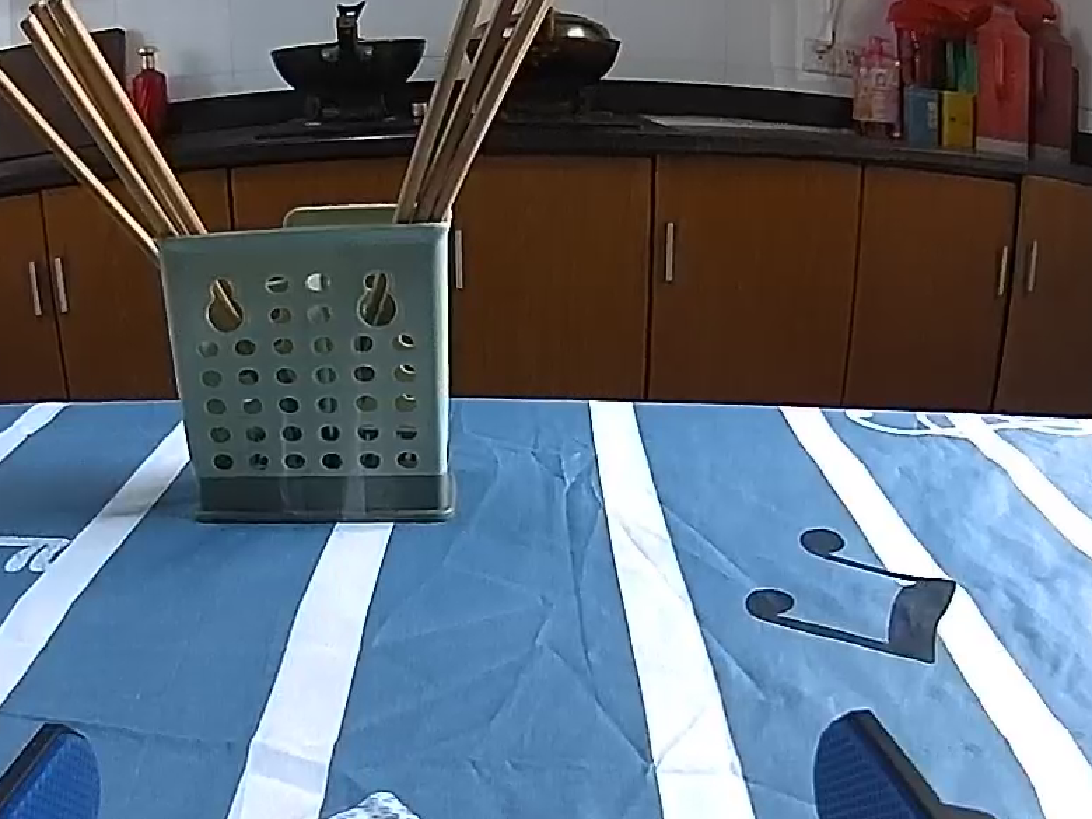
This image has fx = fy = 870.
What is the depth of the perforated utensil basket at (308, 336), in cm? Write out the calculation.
Physical size ≈ 12.5 cm
Opposite edges: (176, 367), (447, 362)
Size in the image = √((447 - 176)² + (367 - 362)²) = 271 px
Distance from the camera = focal length × physical size / size in the image = 870 × 12.5 / 271 = 40.1 cm
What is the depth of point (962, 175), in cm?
138.9
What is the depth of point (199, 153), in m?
1.393
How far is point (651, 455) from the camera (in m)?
0.478
